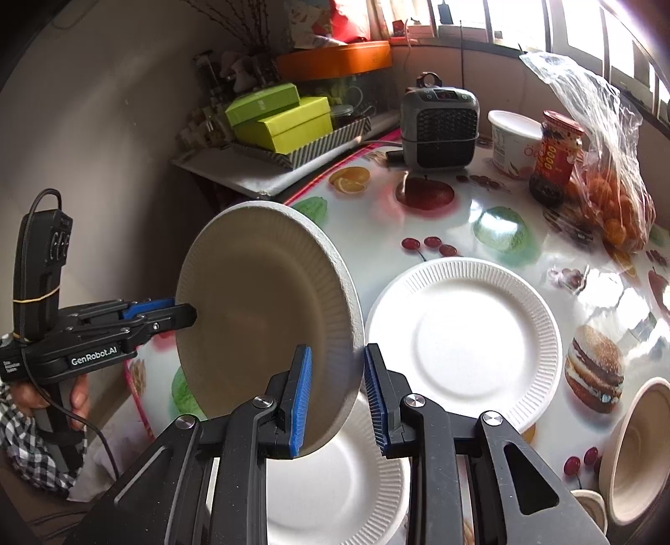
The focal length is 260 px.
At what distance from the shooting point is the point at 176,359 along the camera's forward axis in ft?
0.829

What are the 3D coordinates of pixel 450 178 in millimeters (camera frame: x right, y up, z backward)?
(175, 160, -338)

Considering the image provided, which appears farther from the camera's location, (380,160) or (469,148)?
(380,160)

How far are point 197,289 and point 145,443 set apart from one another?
0.205 meters

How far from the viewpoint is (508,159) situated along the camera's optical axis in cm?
30.4

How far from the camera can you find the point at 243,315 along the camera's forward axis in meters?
0.170

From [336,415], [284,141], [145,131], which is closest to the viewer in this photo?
[336,415]

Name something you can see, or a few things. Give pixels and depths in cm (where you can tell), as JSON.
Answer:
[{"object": "bowl", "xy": [637, 453]}, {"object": "heater", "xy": [440, 125], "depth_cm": 27.7}]

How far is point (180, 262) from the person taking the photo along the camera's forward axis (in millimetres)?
1024

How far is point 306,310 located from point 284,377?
5.0cm

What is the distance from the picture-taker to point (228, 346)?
17.4 centimetres

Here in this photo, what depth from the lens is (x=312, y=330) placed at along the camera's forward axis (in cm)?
13.7

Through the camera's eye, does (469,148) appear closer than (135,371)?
No

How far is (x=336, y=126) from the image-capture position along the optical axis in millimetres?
499

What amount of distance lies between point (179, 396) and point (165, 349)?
0.072 m

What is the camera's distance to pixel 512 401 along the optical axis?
0.147m

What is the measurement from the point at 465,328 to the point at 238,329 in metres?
0.183

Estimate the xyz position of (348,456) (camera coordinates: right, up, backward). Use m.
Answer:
(0.011, -0.129, -0.163)
